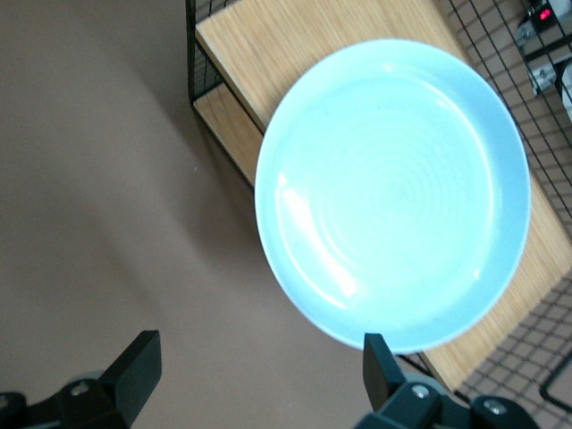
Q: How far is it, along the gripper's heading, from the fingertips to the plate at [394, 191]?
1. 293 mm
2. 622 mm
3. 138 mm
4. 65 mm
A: 4
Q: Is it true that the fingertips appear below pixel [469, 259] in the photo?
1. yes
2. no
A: 1
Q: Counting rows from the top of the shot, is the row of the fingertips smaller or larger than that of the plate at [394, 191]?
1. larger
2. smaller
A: 1
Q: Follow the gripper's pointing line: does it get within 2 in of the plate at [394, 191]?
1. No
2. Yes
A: 1
